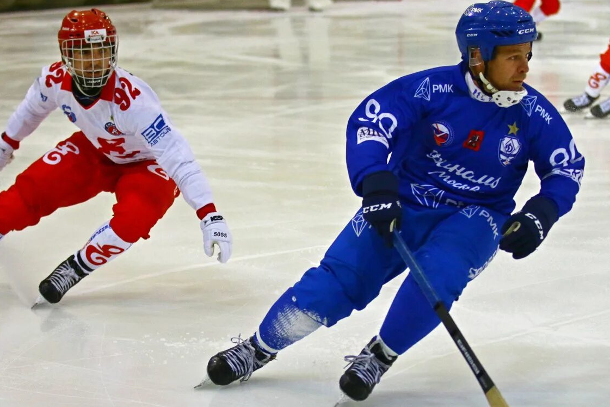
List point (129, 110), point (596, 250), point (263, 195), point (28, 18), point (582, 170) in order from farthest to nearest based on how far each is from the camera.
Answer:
point (28, 18)
point (263, 195)
point (596, 250)
point (129, 110)
point (582, 170)

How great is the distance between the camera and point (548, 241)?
8.28 m

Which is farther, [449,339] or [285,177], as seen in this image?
[285,177]

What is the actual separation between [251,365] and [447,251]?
27.4 inches

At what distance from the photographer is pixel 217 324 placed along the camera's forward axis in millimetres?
6688

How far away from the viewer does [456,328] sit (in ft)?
16.3

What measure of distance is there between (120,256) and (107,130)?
1492mm

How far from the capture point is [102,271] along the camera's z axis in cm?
787

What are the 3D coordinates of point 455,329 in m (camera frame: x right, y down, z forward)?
(0.35, 0.29, 4.96)

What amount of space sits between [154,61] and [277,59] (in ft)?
3.54

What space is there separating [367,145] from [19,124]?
2.38m

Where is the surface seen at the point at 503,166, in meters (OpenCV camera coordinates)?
(0.50, -0.09, 5.43)

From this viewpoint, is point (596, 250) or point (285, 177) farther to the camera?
point (285, 177)

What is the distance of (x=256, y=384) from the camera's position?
5.66 m

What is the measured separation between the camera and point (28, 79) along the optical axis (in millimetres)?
16607

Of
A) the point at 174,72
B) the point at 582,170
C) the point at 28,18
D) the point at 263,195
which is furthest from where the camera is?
the point at 28,18

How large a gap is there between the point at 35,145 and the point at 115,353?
6152mm

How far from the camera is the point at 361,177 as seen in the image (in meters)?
5.24

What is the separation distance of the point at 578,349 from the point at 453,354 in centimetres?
36

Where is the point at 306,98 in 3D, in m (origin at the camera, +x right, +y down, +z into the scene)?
(0.01, -0.72, 14.69)

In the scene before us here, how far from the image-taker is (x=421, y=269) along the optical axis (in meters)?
5.13

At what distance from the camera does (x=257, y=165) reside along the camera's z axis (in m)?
10.9

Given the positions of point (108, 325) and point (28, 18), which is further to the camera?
point (28, 18)
